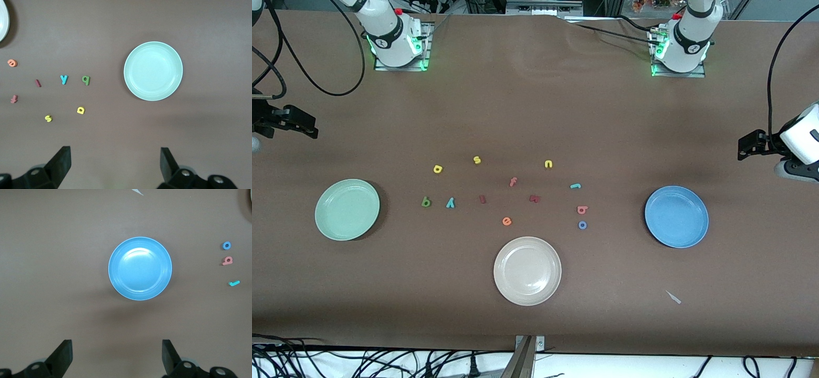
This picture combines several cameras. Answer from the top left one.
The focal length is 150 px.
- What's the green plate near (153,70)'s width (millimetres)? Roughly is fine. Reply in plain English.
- Measured across, the green plate near (153,70) comes to 198 millimetres.
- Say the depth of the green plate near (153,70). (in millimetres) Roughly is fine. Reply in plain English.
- In this image, the depth of the green plate near (153,70) is roughly 532 millimetres.
